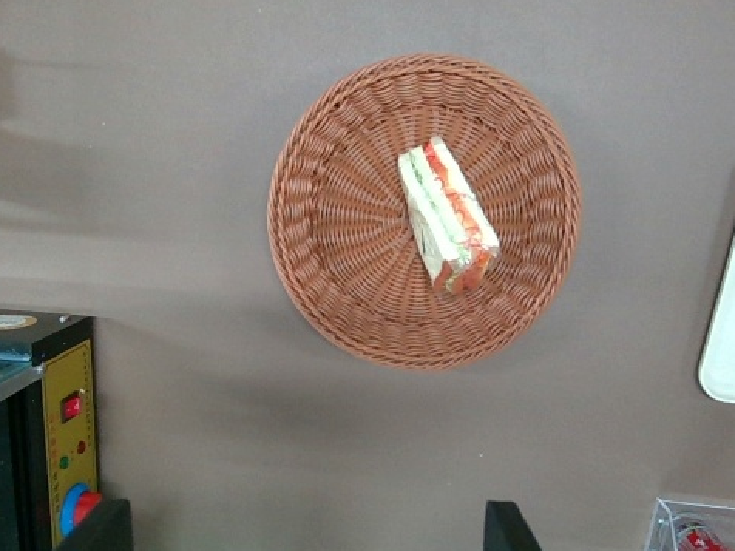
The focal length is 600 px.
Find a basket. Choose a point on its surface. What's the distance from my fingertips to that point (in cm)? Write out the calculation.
Where the fingertips would meet: pixel (313, 510), depth ≈ 16.3 cm
Basket: pixel (348, 264), depth ≈ 61.9 cm
Ahead = object depth - fingertip depth = 61.9 - 16.3 = 45.6 cm
Right of the fingertips ≈ 0.2 cm
Down from the fingertips ≈ -10.8 cm
Straight-line distance = √(ahead² + right² + down²) = √(45.6² + 0.2² + (-10.8)²) = 46.9 cm
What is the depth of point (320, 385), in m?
0.66
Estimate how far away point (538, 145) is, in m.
0.55
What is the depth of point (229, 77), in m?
0.59
